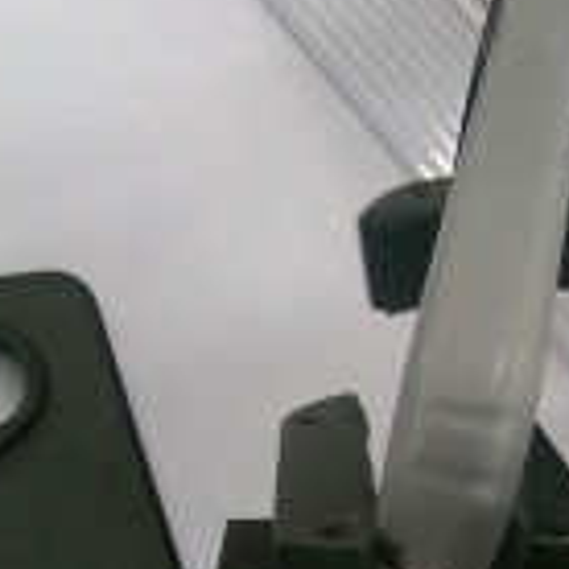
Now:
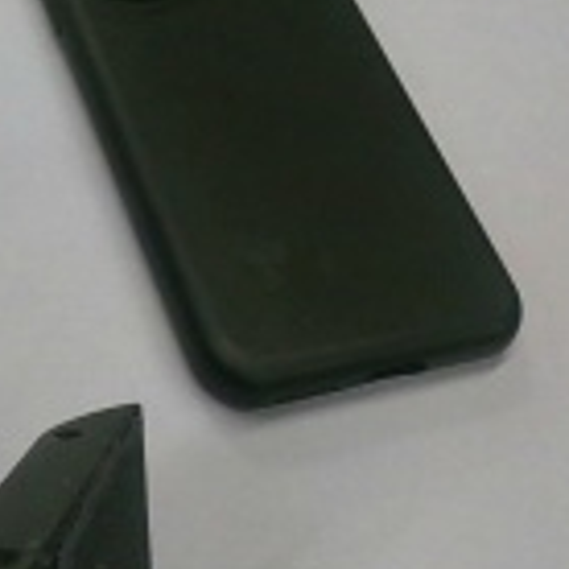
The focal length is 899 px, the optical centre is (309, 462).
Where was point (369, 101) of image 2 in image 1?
out of view
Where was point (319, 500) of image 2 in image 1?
out of view
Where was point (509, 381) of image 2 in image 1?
out of view
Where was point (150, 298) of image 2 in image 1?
out of view
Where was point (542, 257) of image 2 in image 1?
out of view
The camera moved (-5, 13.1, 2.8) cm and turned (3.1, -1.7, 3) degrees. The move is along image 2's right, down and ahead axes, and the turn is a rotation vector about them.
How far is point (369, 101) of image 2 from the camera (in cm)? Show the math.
Match in image 1: out of view, so can't triangulate
Estimated depth: about 21.0 cm
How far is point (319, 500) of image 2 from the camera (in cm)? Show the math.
Match in image 1: out of view, so can't triangulate
Estimated depth: about 17.2 cm
